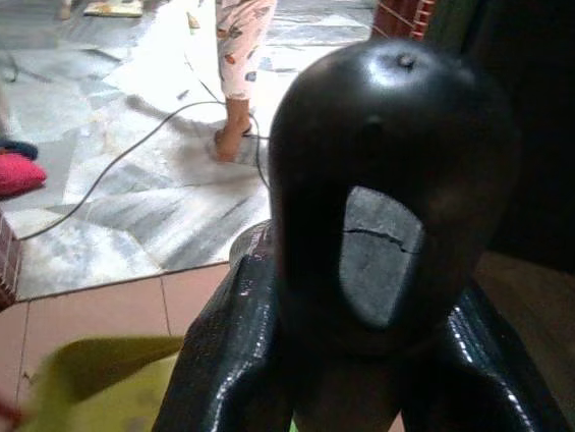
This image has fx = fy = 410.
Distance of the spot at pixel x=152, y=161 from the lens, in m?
1.348 m
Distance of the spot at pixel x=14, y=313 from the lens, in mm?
932 mm
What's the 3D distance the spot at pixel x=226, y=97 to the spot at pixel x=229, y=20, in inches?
9.0 in
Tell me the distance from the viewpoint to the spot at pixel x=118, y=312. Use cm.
95.1 cm
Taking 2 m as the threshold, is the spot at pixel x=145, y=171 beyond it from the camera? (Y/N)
N
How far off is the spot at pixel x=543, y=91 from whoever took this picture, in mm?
863 mm
